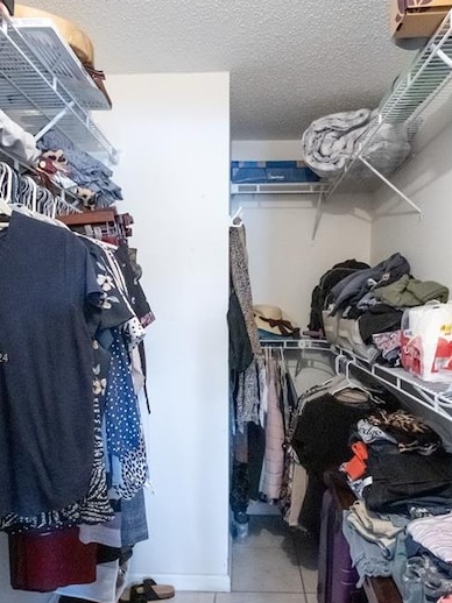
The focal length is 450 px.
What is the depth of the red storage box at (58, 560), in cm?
144.2
